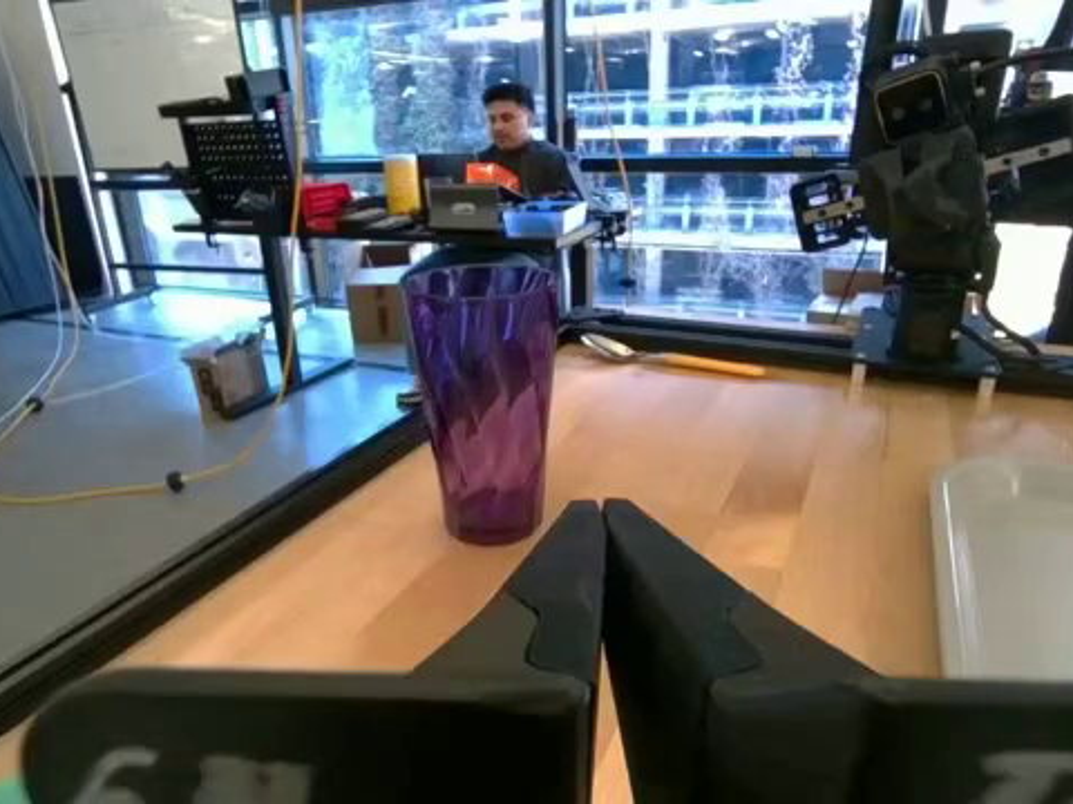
Teleop here, how wide is the purple cup near (483,311) so I can set the jaws?
Answer: ~74 mm
Length of the purple cup near (483,311)?
Answer: ~174 mm
How much distance separates the camera from the purple cup near (483,311)?
Answer: ~384 mm
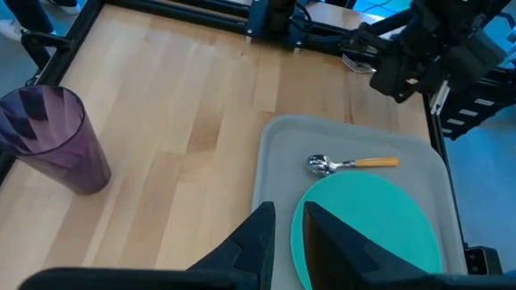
How much distance separates the camera from the plate near (374,206)?
Answer: ~504 mm
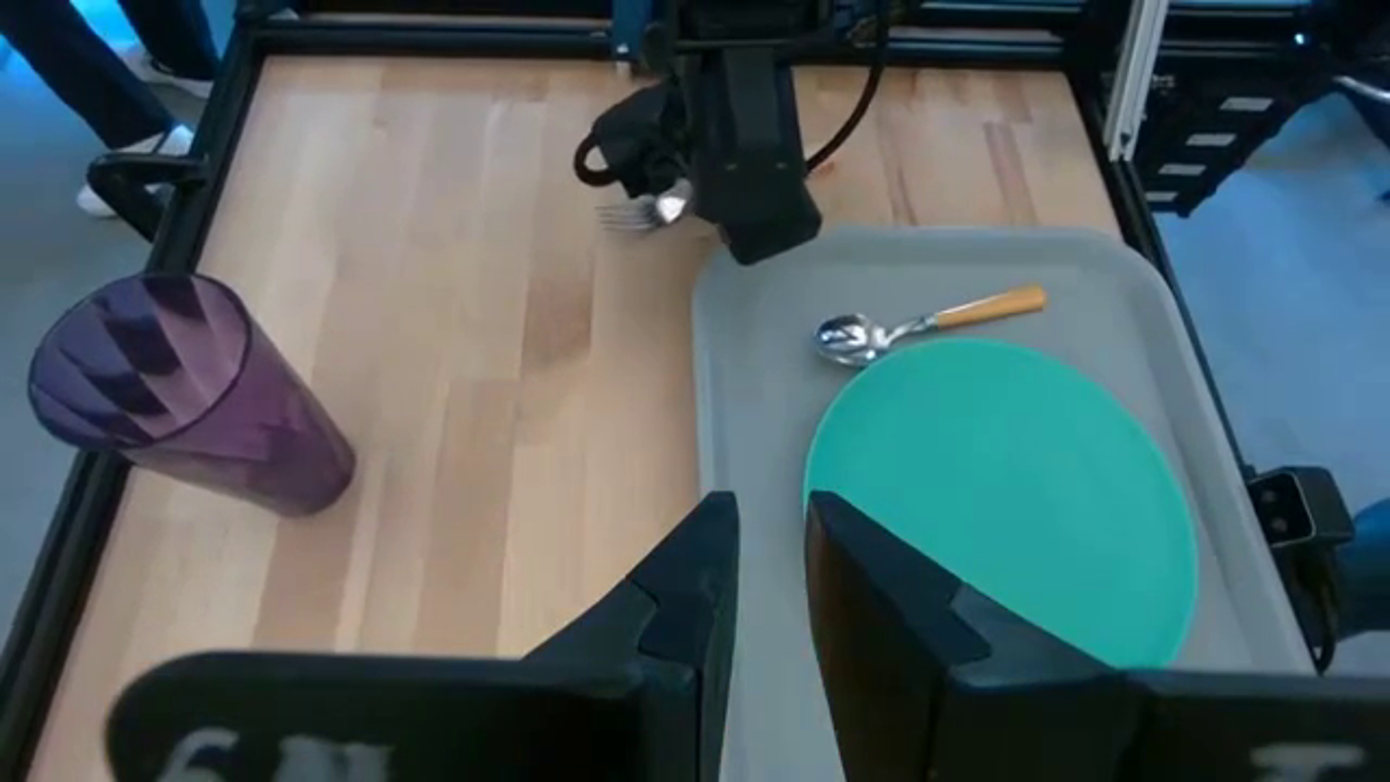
How much distance separates the camera from the plate near (978,446)?
Answer: ~483 mm
